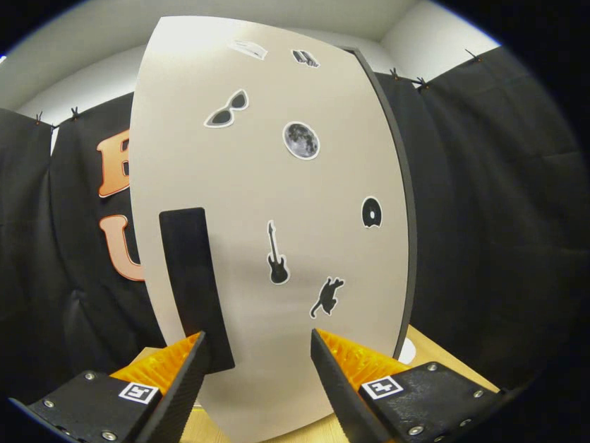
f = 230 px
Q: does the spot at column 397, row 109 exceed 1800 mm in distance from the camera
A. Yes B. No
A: B
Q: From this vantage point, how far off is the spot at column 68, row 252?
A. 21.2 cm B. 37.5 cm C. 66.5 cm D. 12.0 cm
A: C
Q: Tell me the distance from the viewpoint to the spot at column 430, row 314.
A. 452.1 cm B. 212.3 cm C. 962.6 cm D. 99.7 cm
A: D
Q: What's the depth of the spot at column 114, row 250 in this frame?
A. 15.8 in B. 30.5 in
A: B
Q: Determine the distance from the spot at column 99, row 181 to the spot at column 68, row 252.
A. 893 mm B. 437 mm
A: B
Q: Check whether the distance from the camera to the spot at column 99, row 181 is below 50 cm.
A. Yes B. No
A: B
